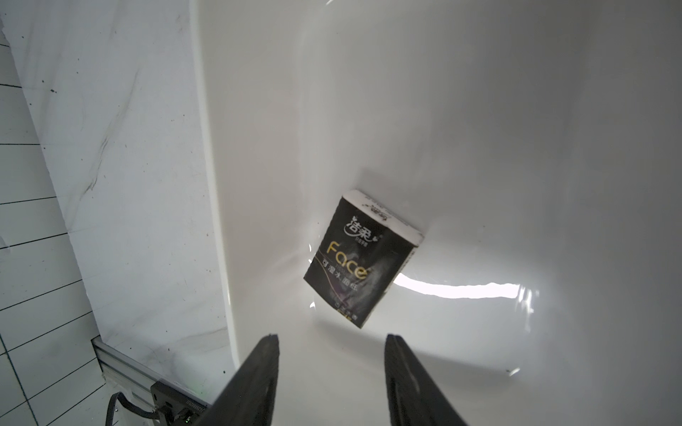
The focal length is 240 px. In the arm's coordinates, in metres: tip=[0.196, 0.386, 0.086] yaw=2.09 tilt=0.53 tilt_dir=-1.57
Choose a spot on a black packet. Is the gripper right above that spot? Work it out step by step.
Black packet: pixel (368, 246)
Where the gripper would land: (370, 295)
Gap right in the picture ~ -0.002 m
Gap up in the picture ~ 0.027 m
Picture right, in the arm's axes = (cos(yaw), sin(yaw)) = (cos(2.09), sin(2.09)) = (-0.496, 0.868)
Picture up, in the arm's axes = (-sin(yaw), cos(yaw)) = (-0.868, -0.496)
Move = gap right * picture right + gap up * picture up = -0.002 * (-0.496, 0.868) + 0.027 * (-0.868, -0.496) = (-0.022, -0.015) m
Goal = tip + move = (0.196, 0.386) + (-0.022, -0.015) = (0.174, 0.371) m
Length of the move = sqrt((-0.022)**2 + (-0.015)**2) = 0.027 m
Lined up (within 0.02 m)? 0.027 >= 0.02, so no
